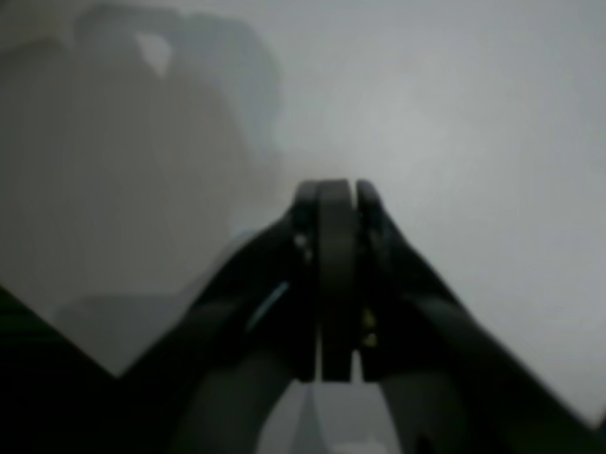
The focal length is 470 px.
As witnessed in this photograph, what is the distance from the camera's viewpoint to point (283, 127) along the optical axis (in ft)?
0.589

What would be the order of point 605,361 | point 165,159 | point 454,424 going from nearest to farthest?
1. point 454,424
2. point 605,361
3. point 165,159

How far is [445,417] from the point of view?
64 mm

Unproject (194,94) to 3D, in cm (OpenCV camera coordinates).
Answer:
(-4.3, -5.3, 19.3)

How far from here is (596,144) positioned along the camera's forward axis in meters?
0.149

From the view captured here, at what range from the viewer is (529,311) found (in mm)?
144

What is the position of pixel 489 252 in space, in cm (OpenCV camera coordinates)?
(6.1, 0.8, 15.1)

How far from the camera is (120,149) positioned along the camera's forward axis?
0.642 ft

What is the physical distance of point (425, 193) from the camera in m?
0.160

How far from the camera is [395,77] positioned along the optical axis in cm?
17.2

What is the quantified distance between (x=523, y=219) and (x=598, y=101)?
48 mm

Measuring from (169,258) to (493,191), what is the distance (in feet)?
0.391

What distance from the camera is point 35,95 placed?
0.213 meters

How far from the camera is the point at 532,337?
14.2 centimetres

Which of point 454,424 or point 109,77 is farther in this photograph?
point 109,77

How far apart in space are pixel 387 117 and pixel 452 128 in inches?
0.92

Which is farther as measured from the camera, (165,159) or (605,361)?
(165,159)

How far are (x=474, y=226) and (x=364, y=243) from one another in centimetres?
7.3

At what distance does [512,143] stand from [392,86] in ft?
0.156

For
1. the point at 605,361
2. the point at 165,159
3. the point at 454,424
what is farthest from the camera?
the point at 165,159

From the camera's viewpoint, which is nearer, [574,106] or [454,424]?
[454,424]

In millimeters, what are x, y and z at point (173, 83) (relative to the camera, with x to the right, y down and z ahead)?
(-52, -58, 196)

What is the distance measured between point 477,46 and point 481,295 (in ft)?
0.293
